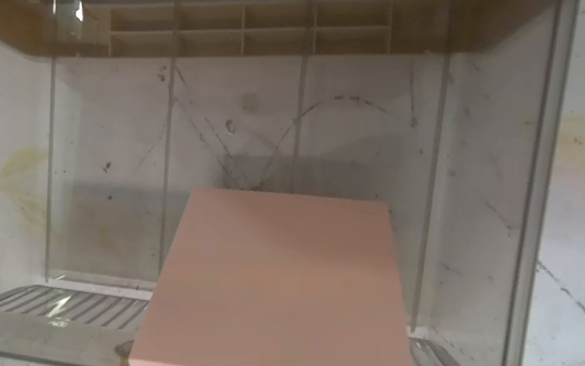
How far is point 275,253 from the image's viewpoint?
144 millimetres

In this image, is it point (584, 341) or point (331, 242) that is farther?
point (584, 341)

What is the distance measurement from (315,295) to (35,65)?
0.163 m

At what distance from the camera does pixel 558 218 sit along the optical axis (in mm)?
192

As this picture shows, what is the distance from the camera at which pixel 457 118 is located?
0.631 ft

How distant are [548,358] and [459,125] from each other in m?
0.098

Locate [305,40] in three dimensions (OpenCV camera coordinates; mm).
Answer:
(4, -56, 191)

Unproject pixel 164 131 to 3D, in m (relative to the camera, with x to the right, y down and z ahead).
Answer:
(-0.060, -0.022, 0.192)

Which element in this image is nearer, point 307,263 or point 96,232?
point 307,263

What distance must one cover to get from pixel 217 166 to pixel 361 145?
0.063 metres

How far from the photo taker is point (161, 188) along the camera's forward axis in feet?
0.625

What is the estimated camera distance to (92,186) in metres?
0.191

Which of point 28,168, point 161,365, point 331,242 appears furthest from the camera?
point 28,168

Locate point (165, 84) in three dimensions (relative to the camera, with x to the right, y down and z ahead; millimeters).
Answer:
(-59, -41, 193)

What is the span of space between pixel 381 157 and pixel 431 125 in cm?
2.4

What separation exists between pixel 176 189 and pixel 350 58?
9.3cm

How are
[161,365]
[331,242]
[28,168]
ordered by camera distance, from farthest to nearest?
1. [28,168]
2. [331,242]
3. [161,365]

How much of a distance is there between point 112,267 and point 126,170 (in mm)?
43

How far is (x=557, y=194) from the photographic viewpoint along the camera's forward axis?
7.57 inches

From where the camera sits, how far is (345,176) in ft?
0.626

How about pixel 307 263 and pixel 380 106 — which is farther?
pixel 380 106

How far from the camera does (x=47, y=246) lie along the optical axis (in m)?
0.189

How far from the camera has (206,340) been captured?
0.115m
